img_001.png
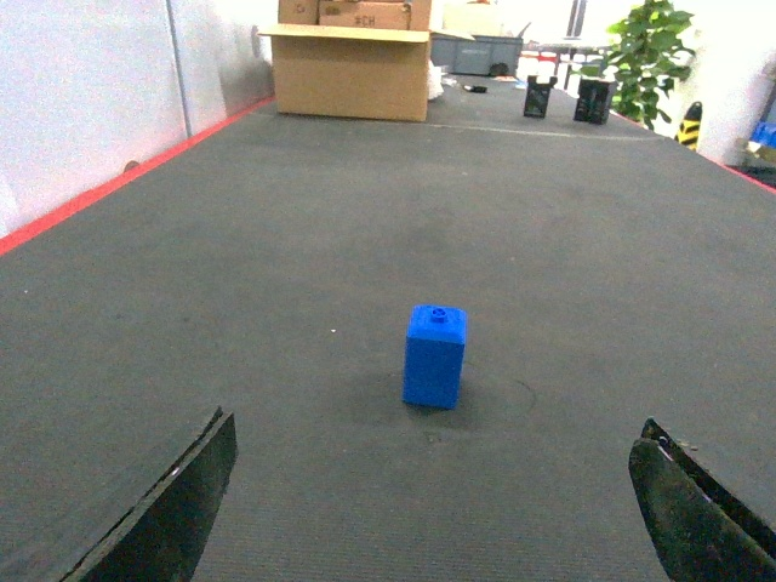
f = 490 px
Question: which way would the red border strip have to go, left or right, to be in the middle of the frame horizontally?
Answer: right

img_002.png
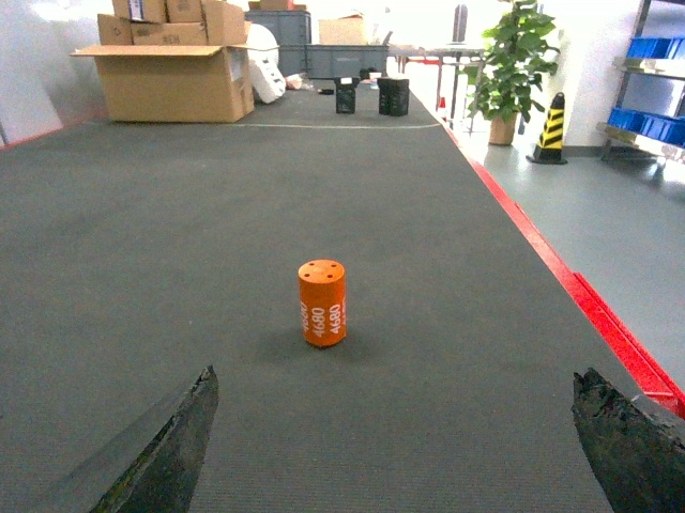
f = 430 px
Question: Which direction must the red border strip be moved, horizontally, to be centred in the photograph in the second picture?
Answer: left

